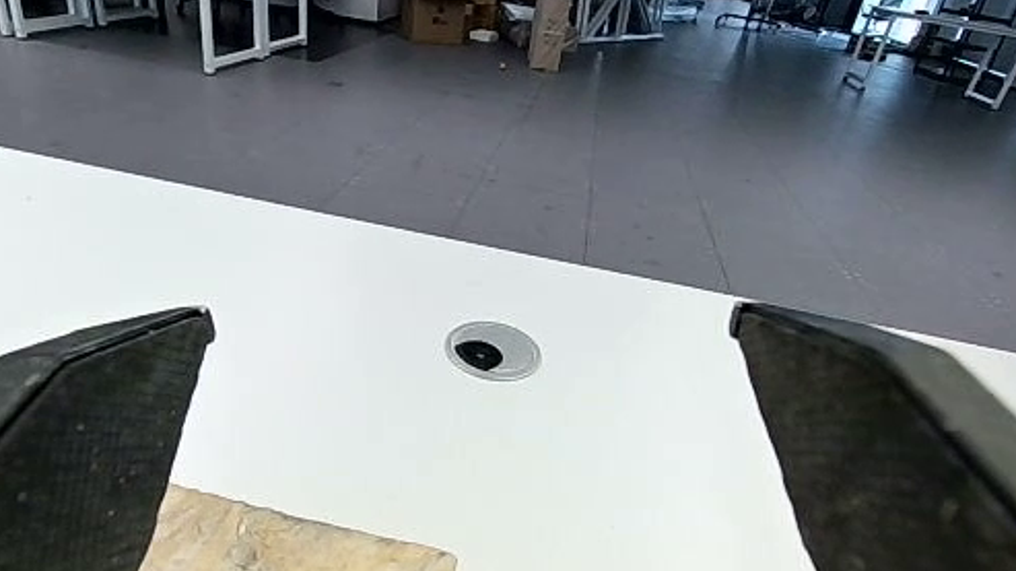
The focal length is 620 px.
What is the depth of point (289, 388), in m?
0.32
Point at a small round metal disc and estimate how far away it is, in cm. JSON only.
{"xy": [489, 349], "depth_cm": 37.1}
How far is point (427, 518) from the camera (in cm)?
26.5
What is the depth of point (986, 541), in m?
0.05
